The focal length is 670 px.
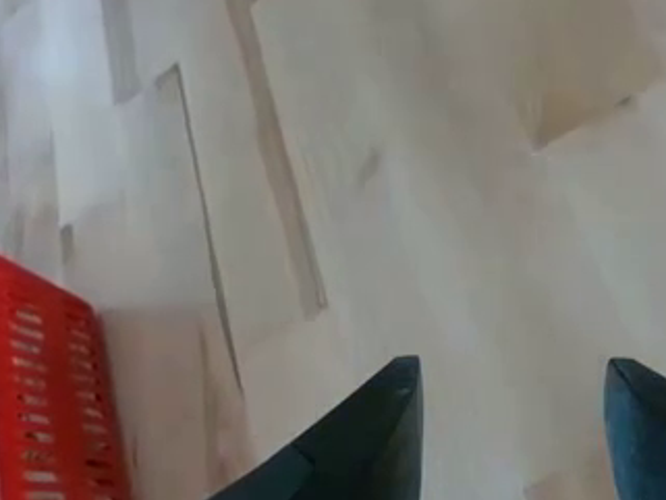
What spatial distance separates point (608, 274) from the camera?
17.9 cm

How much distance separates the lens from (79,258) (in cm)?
33.0

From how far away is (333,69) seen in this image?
0.270 metres

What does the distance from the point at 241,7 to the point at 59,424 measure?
18.9 centimetres

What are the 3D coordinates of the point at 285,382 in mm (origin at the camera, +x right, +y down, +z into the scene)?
(-15, 46, 237)

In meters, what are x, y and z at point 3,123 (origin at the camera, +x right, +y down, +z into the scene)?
(-0.178, -0.069, 0.409)

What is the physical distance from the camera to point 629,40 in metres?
0.197

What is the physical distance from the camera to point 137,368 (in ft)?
0.933

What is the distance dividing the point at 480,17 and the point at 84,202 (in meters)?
0.207

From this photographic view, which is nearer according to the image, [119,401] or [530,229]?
[530,229]

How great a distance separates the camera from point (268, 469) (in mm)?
70

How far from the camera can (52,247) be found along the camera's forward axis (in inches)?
13.58

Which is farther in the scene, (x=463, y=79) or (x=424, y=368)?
(x=463, y=79)

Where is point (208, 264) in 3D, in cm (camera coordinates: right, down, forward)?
(-4.7, 0.6, 27.8)

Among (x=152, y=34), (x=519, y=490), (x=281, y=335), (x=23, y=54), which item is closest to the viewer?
(x=519, y=490)

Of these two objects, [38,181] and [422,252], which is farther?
[38,181]

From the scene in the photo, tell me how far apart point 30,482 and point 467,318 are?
0.483ft

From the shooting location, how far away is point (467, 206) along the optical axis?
21.4cm

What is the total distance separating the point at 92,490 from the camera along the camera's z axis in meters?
0.249

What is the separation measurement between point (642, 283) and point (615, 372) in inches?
3.49

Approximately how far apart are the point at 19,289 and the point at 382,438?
233 mm

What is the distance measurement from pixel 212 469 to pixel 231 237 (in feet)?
0.287

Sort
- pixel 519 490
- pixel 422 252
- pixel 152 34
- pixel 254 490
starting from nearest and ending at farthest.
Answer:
pixel 254 490 → pixel 519 490 → pixel 422 252 → pixel 152 34
